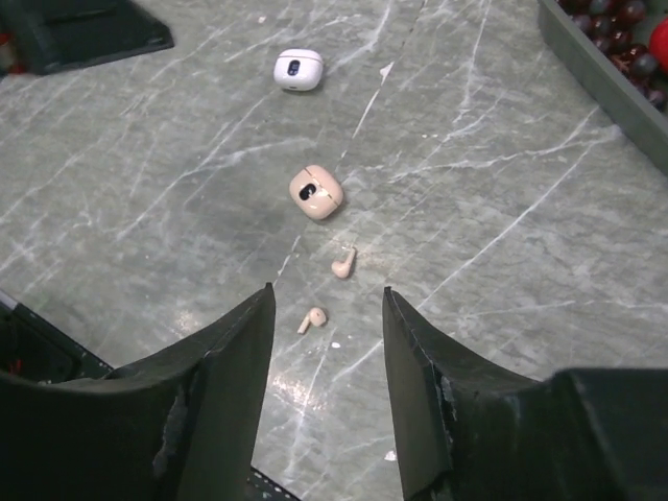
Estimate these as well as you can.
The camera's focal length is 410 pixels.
the beige earbud @ x=316, y=317 offset from gripper (L/R) (mm; use signs: + is left): 19
forward distance from fingertips along the approach axis to the beige earbud @ x=316, y=317 (mm): 116
